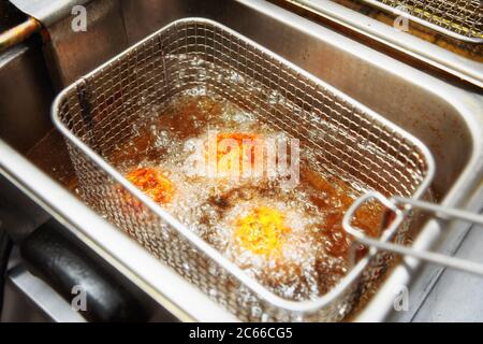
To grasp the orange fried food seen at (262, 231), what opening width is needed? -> 4.0 cm
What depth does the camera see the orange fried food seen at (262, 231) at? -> 55.1 cm
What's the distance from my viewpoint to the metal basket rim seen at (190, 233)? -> 44.1 cm
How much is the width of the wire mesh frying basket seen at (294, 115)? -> 18.5 cm
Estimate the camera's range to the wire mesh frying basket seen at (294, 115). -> 60.1 cm
